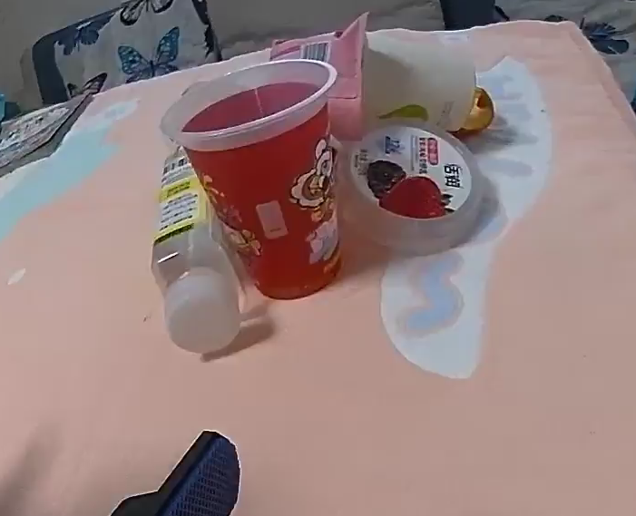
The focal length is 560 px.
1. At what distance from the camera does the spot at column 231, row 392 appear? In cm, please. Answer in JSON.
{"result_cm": 27.4}
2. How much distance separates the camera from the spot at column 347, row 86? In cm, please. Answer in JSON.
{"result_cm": 32.1}
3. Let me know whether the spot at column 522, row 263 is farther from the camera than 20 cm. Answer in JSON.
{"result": true}
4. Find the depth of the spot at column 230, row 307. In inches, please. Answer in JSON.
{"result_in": 11.1}
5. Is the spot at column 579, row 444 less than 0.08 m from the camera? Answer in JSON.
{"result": false}
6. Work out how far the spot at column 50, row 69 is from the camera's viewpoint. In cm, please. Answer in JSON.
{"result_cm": 163.0}
